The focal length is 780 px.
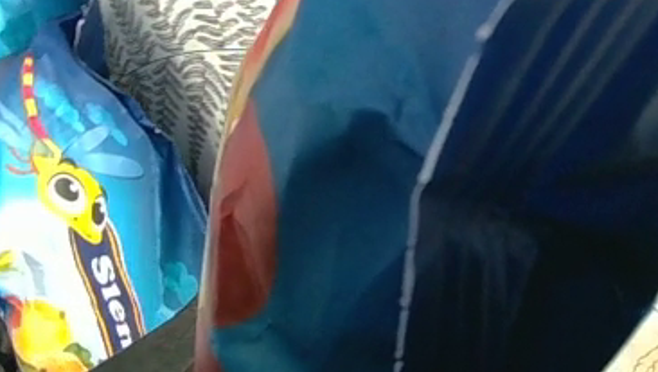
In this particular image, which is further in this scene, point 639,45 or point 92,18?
point 92,18

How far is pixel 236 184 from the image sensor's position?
8.4 centimetres

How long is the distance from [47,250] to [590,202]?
0.965ft

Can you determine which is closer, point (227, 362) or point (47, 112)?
point (227, 362)

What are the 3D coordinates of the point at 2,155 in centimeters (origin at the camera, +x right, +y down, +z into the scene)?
(-12.8, -1.2, 30.7)

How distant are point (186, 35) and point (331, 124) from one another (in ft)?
0.746

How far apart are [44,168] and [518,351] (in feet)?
0.870

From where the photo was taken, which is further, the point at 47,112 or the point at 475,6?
the point at 47,112

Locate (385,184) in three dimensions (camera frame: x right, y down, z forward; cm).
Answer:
(0.6, 0.0, 7.6)

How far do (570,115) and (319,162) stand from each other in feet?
0.080

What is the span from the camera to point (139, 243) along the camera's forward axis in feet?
0.965

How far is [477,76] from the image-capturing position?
69 millimetres

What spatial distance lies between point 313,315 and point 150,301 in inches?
9.03

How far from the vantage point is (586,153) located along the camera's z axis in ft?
0.235

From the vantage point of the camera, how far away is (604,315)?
0.078 meters

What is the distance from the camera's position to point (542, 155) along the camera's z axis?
7.1 cm

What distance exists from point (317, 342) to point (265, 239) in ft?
0.039

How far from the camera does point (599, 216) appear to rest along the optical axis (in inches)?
2.92

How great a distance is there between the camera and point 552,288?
76 millimetres

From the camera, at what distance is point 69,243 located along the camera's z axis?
1.062 ft

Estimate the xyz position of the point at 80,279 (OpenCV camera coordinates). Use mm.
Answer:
(-104, 39, 328)
